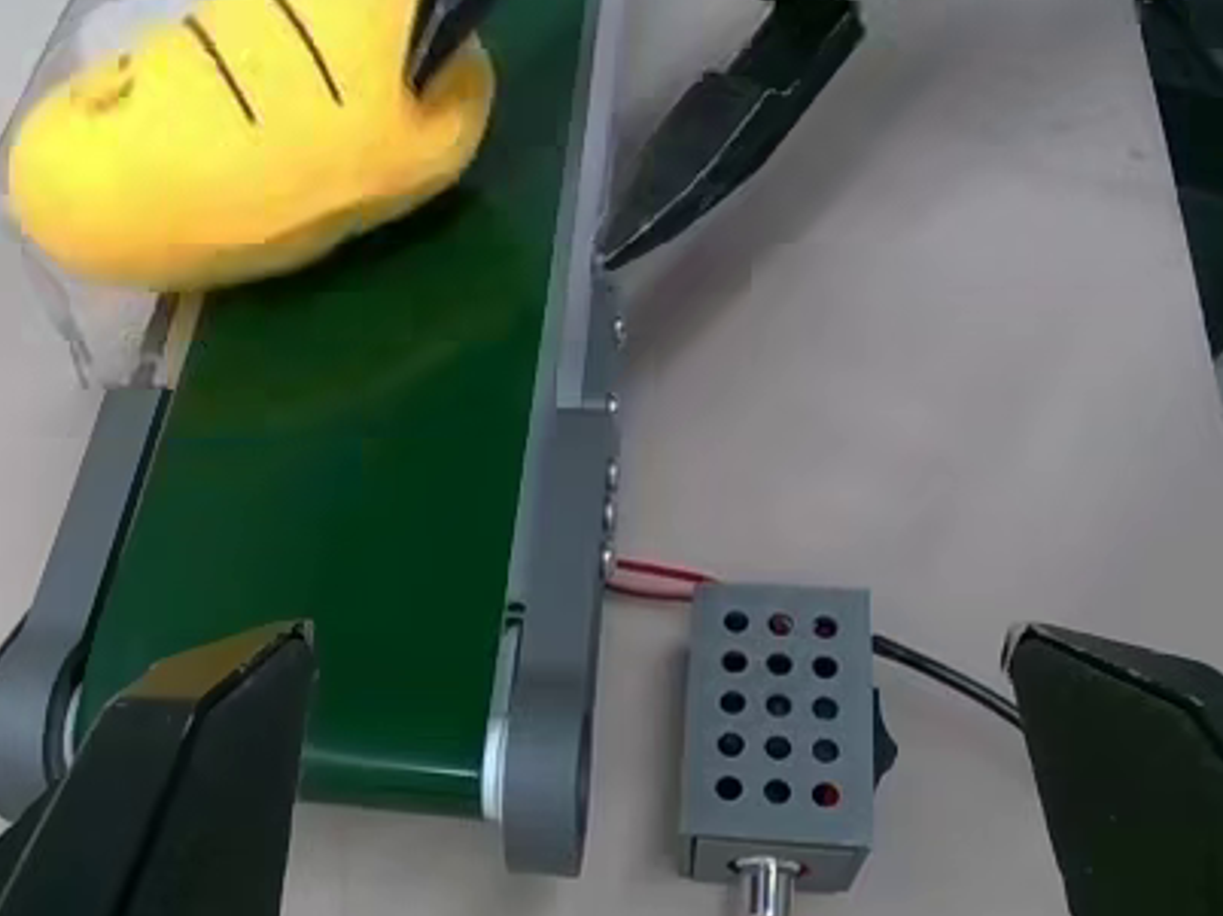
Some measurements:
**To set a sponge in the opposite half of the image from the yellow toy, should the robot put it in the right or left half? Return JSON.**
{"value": "right"}

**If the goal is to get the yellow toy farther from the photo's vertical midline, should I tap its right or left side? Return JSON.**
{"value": "right"}

